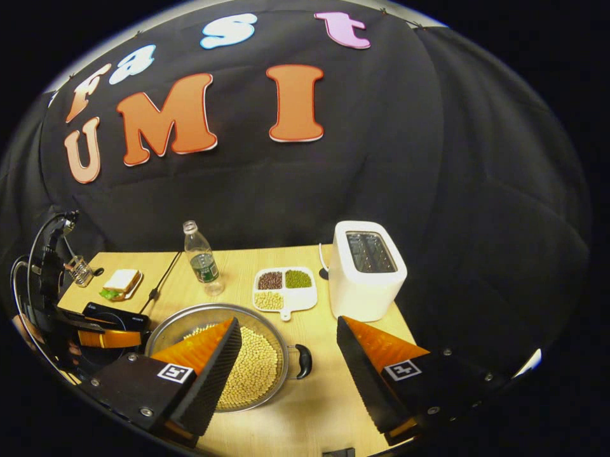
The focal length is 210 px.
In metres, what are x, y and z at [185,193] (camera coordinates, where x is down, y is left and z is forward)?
(-0.132, 0.380, 0.567)

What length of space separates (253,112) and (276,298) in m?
0.56

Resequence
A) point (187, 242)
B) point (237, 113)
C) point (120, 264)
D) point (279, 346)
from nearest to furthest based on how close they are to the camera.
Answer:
point (279, 346) → point (187, 242) → point (237, 113) → point (120, 264)

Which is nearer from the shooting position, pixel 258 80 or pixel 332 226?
pixel 258 80

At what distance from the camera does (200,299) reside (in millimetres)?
441

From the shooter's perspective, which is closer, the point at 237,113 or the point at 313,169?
the point at 237,113

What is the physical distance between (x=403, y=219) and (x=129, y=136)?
1047 mm

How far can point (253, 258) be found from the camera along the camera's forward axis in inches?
24.26

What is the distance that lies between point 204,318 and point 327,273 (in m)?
0.33

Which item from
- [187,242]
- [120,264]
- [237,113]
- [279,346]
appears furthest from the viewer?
[120,264]

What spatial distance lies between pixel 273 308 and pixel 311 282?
122 millimetres

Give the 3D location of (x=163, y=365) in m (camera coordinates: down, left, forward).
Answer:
(0.075, 0.065, 0.057)

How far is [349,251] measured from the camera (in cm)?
35.3

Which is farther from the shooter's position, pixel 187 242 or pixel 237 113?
pixel 237 113

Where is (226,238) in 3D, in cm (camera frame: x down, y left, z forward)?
(4.2, 27.6, 68.1)

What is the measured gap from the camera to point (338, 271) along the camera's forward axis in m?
0.35

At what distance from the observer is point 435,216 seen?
682mm

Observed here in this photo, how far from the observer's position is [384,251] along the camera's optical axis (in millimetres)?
356

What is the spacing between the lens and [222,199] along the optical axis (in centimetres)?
60.2

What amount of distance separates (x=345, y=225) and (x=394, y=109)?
1.605 ft

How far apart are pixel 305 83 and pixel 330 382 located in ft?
2.62

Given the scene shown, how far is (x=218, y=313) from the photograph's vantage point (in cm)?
32.8

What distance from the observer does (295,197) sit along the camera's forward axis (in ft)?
2.10
